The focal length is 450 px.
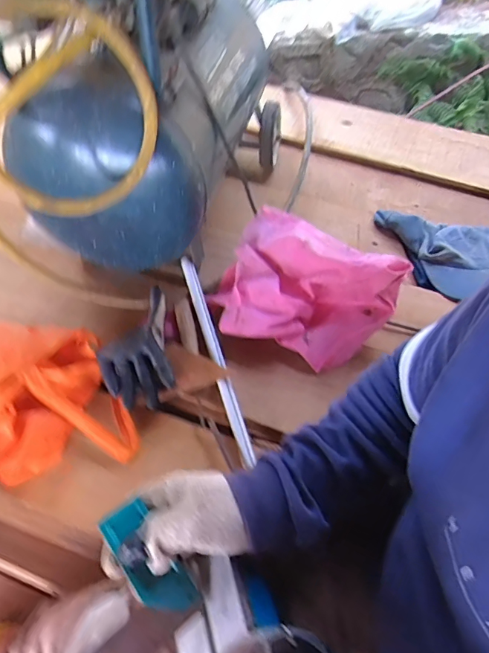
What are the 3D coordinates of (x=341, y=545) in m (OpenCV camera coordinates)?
(0.092, 0.209, 0.424)

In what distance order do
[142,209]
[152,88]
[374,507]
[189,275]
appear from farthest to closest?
[189,275], [142,209], [152,88], [374,507]

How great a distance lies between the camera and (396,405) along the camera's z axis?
42.6cm

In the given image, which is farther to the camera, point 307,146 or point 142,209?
point 307,146

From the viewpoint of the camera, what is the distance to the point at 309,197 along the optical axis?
100.9 cm

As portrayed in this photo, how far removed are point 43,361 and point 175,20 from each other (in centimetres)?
55.6

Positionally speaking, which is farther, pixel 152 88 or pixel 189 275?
pixel 189 275

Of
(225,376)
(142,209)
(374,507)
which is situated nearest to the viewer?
(374,507)

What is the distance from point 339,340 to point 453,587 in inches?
17.38

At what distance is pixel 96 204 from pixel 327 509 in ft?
1.41

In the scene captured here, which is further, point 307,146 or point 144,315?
point 307,146

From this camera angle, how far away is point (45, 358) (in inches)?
27.53

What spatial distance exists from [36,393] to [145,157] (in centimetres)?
37.1

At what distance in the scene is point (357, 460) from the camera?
1.346 ft

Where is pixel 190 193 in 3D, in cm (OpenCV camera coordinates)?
(-7.5, -18.4, 61.7)

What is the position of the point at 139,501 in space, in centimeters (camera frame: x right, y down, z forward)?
(-9.3, 15.4, 39.2)

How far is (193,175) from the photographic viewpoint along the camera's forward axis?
617mm

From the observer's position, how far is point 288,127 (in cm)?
122.8

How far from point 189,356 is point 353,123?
0.82 m

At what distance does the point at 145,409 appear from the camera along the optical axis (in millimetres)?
675

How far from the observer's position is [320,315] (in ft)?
2.39

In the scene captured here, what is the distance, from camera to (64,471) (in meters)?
0.65

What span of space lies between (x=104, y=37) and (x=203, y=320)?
400mm
